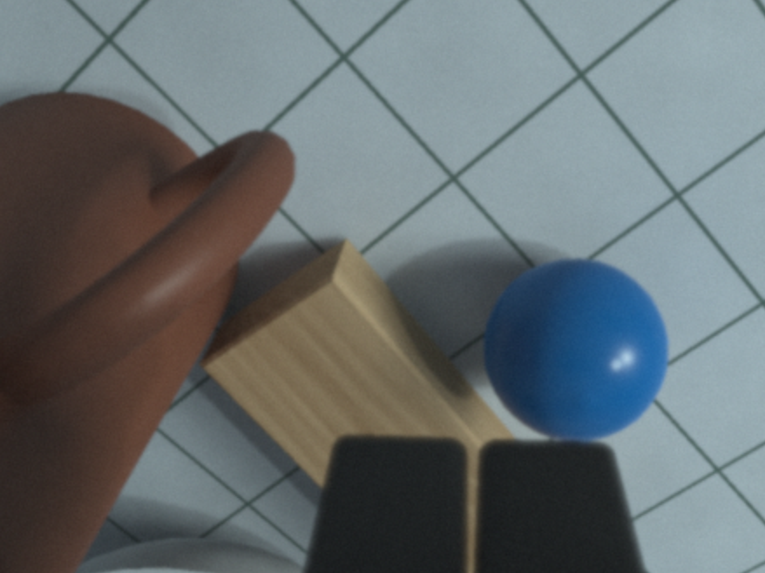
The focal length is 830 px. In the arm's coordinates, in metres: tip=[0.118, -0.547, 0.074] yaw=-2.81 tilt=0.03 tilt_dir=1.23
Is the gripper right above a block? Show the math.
Block: pixel (345, 370)
Going straight down, the gripper lands at: (475, 169)
Error right in the image ≈ -0.028 m
Error up in the image ≈ -0.040 m
Image right, in the arm's axes = (cos(yaw), sin(yaw)) = (cos(-2.81), sin(-2.81)) = (-0.946, -0.326)
Image up, in the arm's axes = (-sin(yaw), cos(yaw)) = (0.326, -0.946)
Move = error right × image right + error up × image up = -0.028 × (-0.946, -0.326) + (-0.040) × (0.326, -0.946) = (0.013, 0.047) m
New position = tip + move = (0.118, -0.547) + (0.013, 0.047) = (0.131, -0.500) m
Length of the move = √(0.013² + 0.047²) = 0.049 m
Lined up (within 0.02 m)? 0.049 ≥ 0.02, so no
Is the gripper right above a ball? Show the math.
Ball: pixel (575, 349)
Going straight down, the gripper lands at: (475, 169)
Error right in the image ≈ 0.021 m
Error up in the image ≈ -0.023 m
Image right, in the arm's axes = (cos(yaw), sin(yaw)) = (cos(-2.81), sin(-2.81)) = (-0.946, -0.326)
Image up, in the arm's axes = (-sin(yaw), cos(yaw)) = (0.326, -0.946)
Move = error right × image right + error up × image up = 0.021 × (-0.946, -0.326) + (-0.023) × (0.326, -0.946) = (-0.027, 0.015) m
New position = tip + move = (0.118, -0.547) + (-0.027, 0.015) = (0.091, -0.532) m
Length of the move = √((-0.027)² + 0.015²) = 0.031 m
Lined up (within 0.02 m)? 0.031 ≥ 0.02, so no
